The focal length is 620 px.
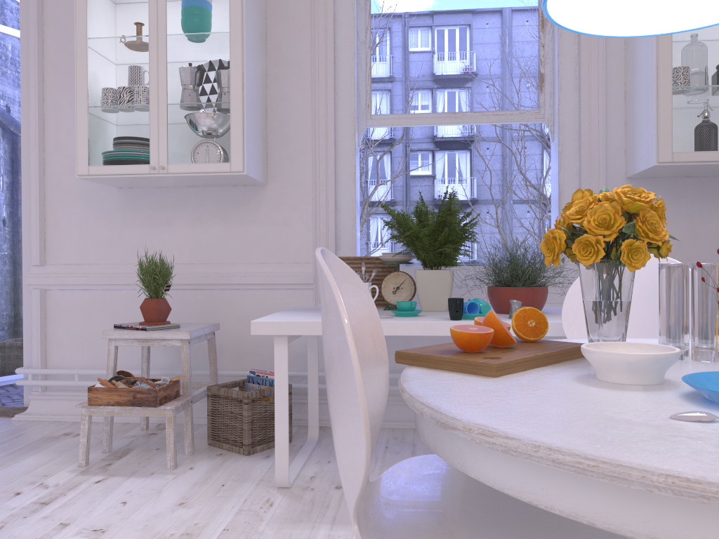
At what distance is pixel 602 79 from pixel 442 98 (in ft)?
2.59

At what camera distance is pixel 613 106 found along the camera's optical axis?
3.06 m

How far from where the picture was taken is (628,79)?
9.89ft

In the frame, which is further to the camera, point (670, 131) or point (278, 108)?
point (278, 108)

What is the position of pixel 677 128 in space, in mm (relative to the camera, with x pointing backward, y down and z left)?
(-2653, -603, -1354)

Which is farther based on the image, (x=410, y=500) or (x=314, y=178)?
(x=314, y=178)

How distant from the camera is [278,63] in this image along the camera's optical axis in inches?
127

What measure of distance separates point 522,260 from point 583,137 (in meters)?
0.99

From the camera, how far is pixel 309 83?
3.21m

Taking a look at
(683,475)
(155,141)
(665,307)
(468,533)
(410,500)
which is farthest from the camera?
(155,141)

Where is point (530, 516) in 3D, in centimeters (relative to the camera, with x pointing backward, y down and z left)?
(-94, 37, -26)

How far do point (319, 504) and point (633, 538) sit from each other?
5.44 ft

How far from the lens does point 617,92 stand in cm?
306

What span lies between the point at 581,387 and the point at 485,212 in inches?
221

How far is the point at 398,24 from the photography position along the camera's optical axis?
130 inches

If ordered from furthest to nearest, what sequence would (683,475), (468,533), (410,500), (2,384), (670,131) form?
1. (2,384)
2. (670,131)
3. (410,500)
4. (468,533)
5. (683,475)

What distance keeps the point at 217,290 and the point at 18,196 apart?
1.99m

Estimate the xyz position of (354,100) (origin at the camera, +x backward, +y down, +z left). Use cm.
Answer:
(-322, -88, 2)

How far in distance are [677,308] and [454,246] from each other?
135 centimetres

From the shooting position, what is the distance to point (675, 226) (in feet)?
9.95

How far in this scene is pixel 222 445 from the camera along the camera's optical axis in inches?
109

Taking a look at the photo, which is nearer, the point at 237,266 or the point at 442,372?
the point at 442,372

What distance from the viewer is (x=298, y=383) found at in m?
3.23
